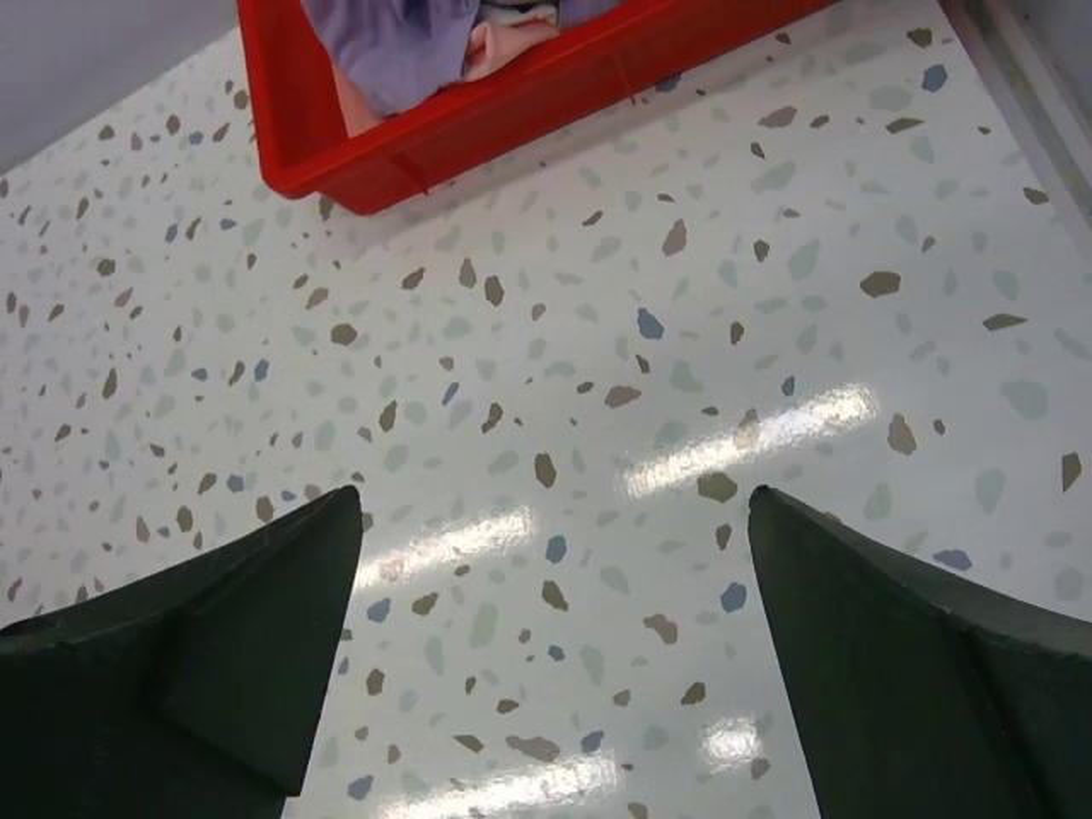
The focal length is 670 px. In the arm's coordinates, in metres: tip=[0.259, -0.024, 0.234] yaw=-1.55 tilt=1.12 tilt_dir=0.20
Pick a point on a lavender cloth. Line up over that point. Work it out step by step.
Lavender cloth: at (400, 50)
Going straight down, the gripper lands at: (703, 539)
Gap right in the picture ~ -0.159 m
Gap up in the picture ~ 0.292 m
Picture right, in the arm's axes = (cos(yaw), sin(yaw)) = (cos(-1.55), sin(-1.55)) = (0.021, -1.000)
Picture up, in the arm's axes = (-sin(yaw), cos(yaw)) = (1.000, 0.021)
Move = gap right * picture right + gap up * picture up = -0.159 * (0.021, -1.000) + 0.292 * (1.000, 0.021) = (0.289, 0.165) m
Target = tip + move = (0.259, -0.024) + (0.289, 0.165) = (0.548, 0.141) m
Distance to move = sqrt(0.289**2 + 0.165**2) = 0.333 m
Lined up before the move (within 0.02 m)? 0.333 >= 0.02, so no
